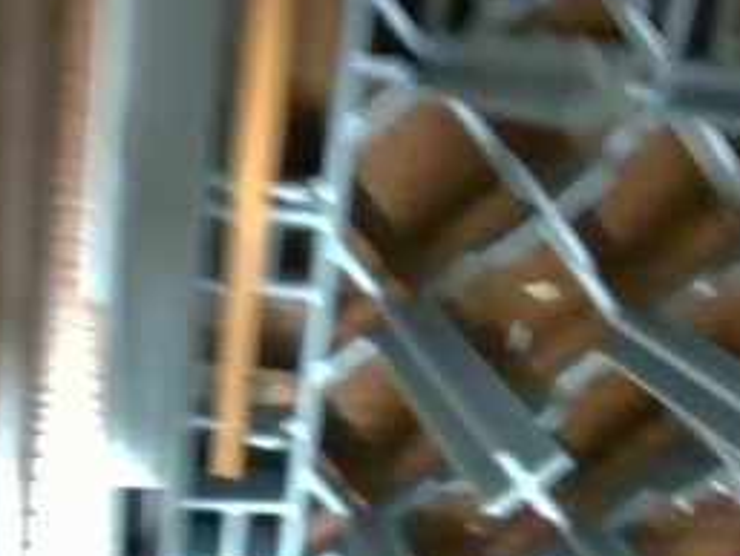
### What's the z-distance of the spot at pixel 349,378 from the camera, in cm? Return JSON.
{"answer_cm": 22.0}

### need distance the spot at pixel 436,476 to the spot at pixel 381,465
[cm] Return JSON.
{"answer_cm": 1.5}

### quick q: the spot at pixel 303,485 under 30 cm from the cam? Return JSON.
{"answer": true}

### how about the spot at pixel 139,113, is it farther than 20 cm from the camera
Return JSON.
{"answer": false}

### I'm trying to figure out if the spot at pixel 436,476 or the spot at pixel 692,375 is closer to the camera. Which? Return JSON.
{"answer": "spot at pixel 692,375"}

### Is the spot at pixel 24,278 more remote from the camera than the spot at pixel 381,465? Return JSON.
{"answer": false}

